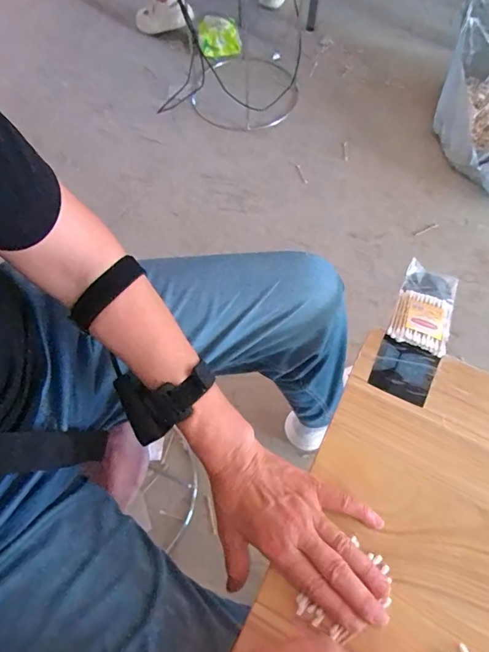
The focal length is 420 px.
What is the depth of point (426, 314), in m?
0.470
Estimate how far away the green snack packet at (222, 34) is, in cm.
142.3
